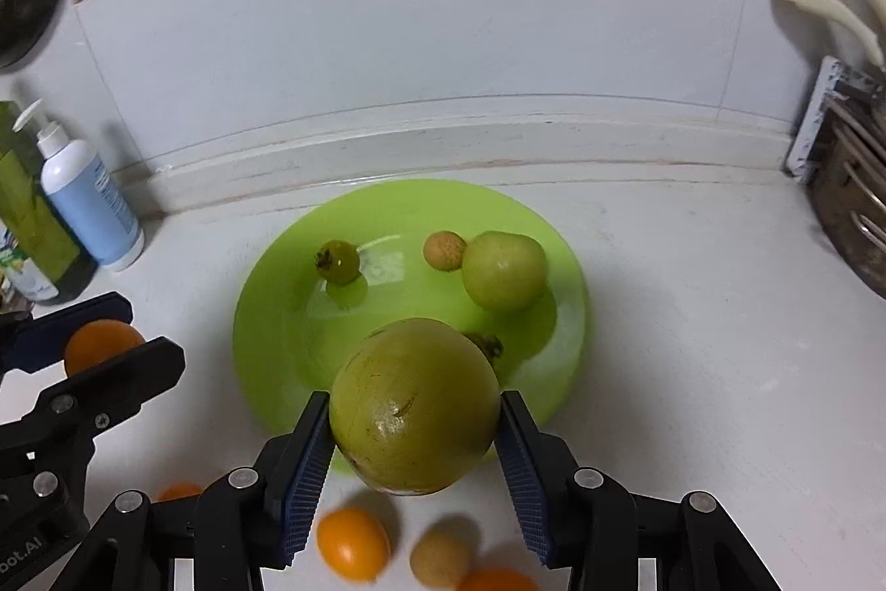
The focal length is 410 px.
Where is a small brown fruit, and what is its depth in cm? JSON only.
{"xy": [444, 250], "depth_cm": 25.4}
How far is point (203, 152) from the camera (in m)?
0.335
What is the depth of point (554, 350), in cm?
21.2
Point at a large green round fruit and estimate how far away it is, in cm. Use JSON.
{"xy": [414, 402], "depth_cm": 9.6}
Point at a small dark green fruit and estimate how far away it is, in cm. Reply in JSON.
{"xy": [337, 261], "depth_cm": 25.4}
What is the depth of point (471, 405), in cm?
9.9
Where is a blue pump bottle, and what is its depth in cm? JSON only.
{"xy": [89, 197], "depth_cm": 26.1}
